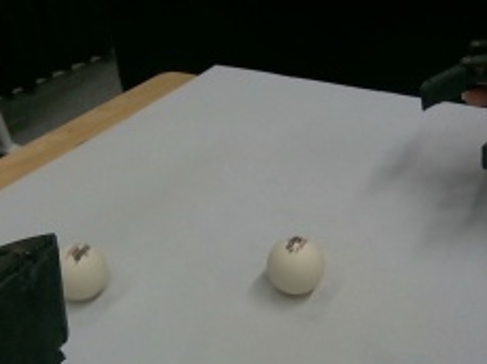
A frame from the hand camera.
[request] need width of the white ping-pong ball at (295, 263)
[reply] 37mm
